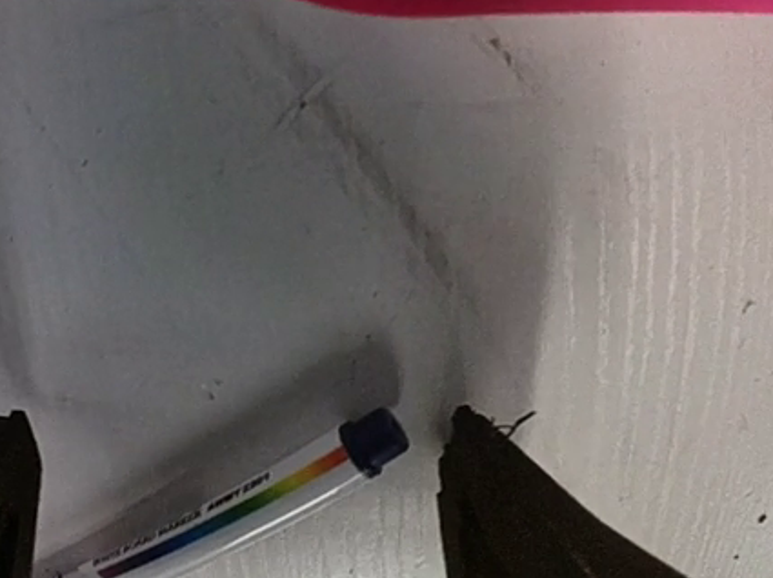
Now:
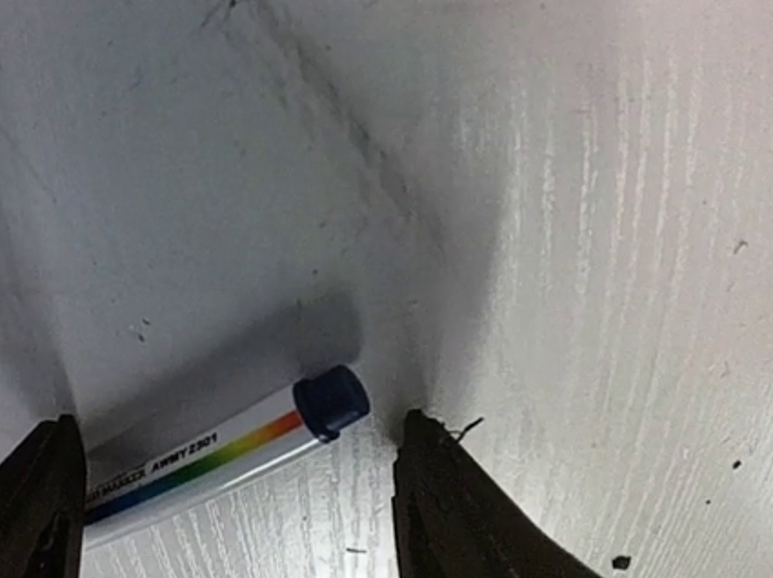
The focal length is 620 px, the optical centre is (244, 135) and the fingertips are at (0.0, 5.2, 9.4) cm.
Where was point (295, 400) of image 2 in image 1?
[341, 438]
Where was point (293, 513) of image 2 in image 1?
[340, 566]
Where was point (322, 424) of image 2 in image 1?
[367, 459]
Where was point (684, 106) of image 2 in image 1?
[688, 182]
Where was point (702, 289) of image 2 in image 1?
[715, 348]
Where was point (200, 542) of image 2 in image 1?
out of view
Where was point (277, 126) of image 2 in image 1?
[338, 209]
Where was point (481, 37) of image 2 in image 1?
[509, 130]
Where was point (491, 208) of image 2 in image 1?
[521, 277]
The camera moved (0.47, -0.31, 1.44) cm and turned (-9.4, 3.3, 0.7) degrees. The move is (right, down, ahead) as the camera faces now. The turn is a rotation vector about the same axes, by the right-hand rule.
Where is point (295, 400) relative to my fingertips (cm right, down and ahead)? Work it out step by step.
Same point in image 1: (341, 438)
Lens distortion: too large to triangulate
Depth ≈ 8.5 cm
Right of the camera ≈ 0.7 cm
Down from the camera ≈ 3.9 cm
Offset = (right, down, depth) - fingertips = (0.7, 3.9, 8.5) - (0.0, 5.2, 9.4) = (0.7, -1.3, -0.9) cm
Is that point where the fingertips would close? maybe
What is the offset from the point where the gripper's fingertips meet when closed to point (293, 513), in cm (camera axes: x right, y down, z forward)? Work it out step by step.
Same point in image 1: (340, 566)
Lens distortion: too large to triangulate
Depth ≈ 10.3 cm
Right of the camera ≈ 0.9 cm
Down from the camera ≈ 7.2 cm
Offset = (right, down, depth) - fingertips = (0.9, 7.2, 10.3) - (0.0, 5.2, 9.4) = (0.9, 2.0, 0.9) cm
Is that point where the fingertips would close? no
